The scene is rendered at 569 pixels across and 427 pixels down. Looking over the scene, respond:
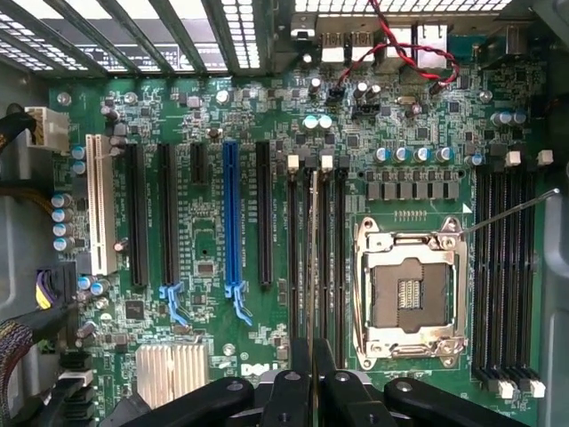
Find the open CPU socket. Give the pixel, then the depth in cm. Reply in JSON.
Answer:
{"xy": [411, 294], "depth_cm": 23.5}

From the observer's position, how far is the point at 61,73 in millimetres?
215

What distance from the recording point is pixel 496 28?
204 millimetres

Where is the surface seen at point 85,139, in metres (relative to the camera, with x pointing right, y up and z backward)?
(-0.128, 0.051, -0.224)

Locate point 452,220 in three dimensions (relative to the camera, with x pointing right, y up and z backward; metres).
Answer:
(0.114, -0.002, -0.234)

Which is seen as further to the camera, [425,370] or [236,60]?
[425,370]

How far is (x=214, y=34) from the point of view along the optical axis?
0.17 metres

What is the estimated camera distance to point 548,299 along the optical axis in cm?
23.4

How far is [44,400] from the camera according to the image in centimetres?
23.0

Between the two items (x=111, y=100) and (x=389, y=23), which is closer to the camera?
(x=389, y=23)

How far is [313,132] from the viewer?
22.9 cm

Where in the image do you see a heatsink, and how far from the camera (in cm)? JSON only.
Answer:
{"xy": [170, 370], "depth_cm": 22.9}

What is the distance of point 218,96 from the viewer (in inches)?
8.85

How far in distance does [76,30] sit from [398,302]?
0.24 m

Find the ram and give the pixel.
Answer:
(313, 259)

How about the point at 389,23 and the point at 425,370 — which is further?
the point at 425,370

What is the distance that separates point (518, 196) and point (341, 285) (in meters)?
0.13

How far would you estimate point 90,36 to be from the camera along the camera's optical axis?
0.17 metres

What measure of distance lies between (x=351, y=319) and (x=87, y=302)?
0.18 m

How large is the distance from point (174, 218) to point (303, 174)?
89 mm
